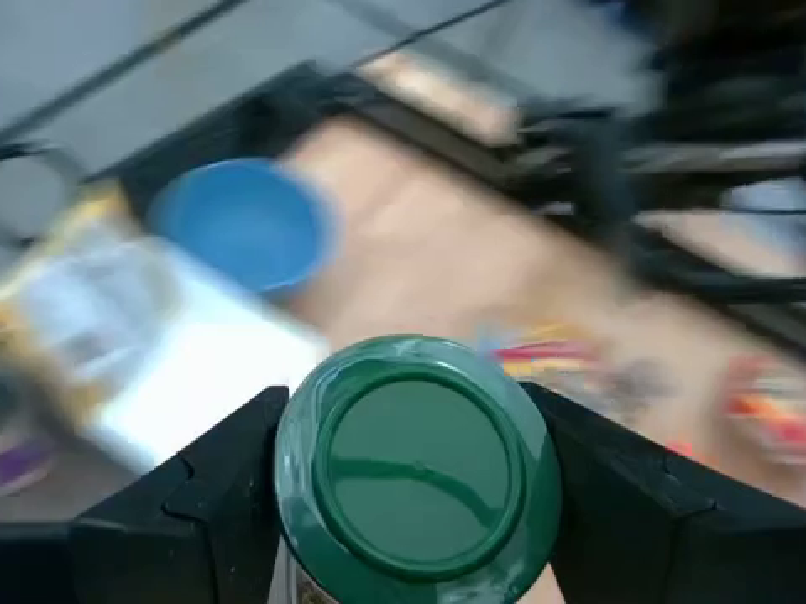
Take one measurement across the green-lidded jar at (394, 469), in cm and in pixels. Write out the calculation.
Real size ≈ 4.3 cm
Edge pixels: (276, 469), (558, 469)
Size in the image = 558 − 276 = 282 px
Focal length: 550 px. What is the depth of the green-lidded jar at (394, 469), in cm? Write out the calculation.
Distance from the camera = focal length × real size / size in the image = 550 × 4.3 / 282 = 8.4 cm
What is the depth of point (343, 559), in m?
0.075
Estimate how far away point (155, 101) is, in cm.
188.9
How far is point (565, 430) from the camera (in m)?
0.082
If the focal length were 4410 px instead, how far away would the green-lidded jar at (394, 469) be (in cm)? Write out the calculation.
Distance from the camera = focal length × real size / size in the image = 4410 × 4.3 / 282 = 67.2 cm
